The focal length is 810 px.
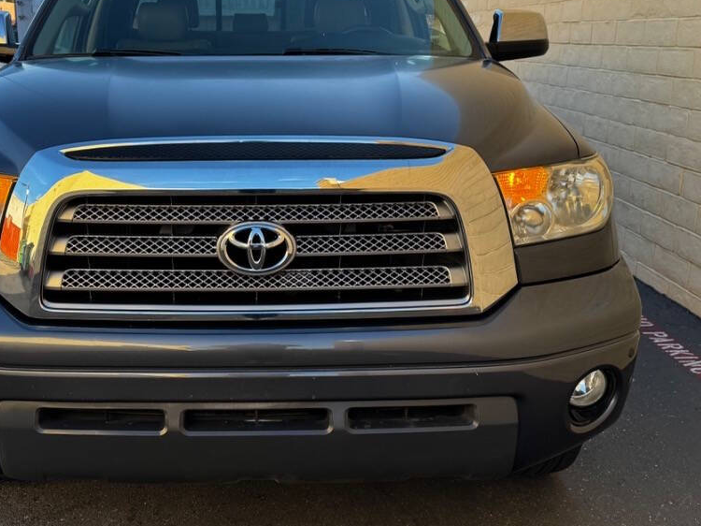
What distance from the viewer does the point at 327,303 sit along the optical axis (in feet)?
6.44

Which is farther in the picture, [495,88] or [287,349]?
[495,88]

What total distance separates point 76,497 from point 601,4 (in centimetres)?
481

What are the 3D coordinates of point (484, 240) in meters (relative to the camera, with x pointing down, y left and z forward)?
(-0.06, -0.32, 2.02)

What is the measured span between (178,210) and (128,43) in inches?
55.6

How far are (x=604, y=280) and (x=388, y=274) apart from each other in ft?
1.96

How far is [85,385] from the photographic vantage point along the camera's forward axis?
6.01 ft

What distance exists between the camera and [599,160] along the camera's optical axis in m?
2.33

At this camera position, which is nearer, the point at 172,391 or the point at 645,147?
the point at 172,391

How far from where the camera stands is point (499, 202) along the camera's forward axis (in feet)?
6.75

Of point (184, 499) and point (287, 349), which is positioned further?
point (184, 499)

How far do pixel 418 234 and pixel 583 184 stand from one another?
1.76ft

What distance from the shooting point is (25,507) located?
251cm

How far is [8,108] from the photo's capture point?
7.12 ft

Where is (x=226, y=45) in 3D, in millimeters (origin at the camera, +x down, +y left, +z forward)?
(-822, 467, 2987)

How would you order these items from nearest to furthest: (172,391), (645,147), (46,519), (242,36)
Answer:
(172,391), (46,519), (242,36), (645,147)

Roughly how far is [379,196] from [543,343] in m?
0.53

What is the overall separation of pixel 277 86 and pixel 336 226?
566 mm

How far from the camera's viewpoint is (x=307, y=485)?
277cm

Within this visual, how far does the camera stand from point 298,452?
194 centimetres

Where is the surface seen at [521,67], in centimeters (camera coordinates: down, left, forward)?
(-185, -160, 781)

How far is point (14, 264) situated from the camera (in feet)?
6.14

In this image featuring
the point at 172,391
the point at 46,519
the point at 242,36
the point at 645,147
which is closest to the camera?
the point at 172,391
